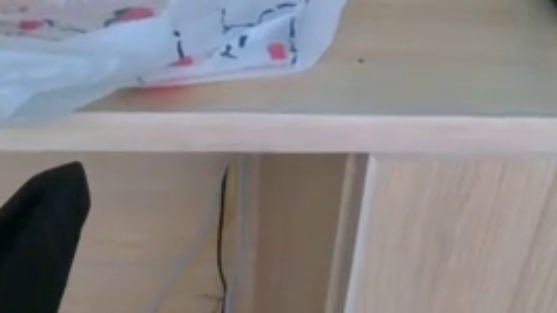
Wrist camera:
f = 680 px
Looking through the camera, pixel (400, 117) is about 11 inches away.
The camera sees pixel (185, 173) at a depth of 32 inches.
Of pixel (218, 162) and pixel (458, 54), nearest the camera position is pixel (458, 54).
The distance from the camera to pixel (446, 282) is 14 inches.
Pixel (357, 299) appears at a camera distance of 14 inches.
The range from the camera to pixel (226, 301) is 36 inches.
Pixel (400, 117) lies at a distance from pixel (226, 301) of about 27 inches.
